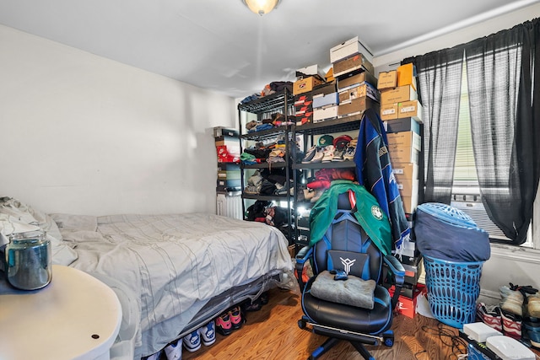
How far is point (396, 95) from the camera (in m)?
2.053
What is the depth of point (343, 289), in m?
1.349
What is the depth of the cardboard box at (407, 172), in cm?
201.4
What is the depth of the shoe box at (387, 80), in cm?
208.0
